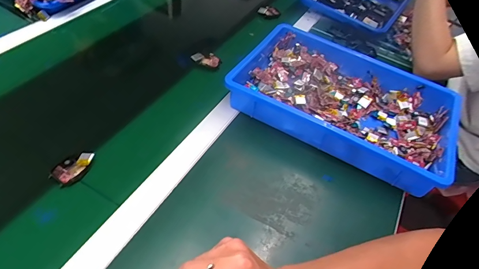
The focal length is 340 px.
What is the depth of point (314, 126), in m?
0.573
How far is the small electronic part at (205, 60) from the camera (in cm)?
68.8
